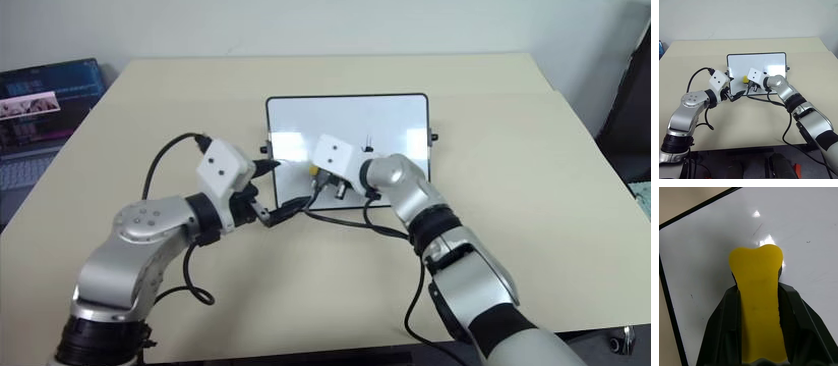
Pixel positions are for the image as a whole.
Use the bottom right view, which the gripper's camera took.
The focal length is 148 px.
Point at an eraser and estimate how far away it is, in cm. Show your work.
Position in the image: (757, 298)
Edges: (755, 248), (759, 357)
Size in pixels = sqrt((759 - 755)**2 + (357 - 248)**2) = 109 px
True size ~ 6.0 cm
Depth = focal length * true size / size in pixels = 148 * 6.0 / 109 = 8.1 cm
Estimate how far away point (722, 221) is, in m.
0.116
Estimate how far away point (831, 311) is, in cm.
9.4
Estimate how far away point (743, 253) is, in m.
0.086
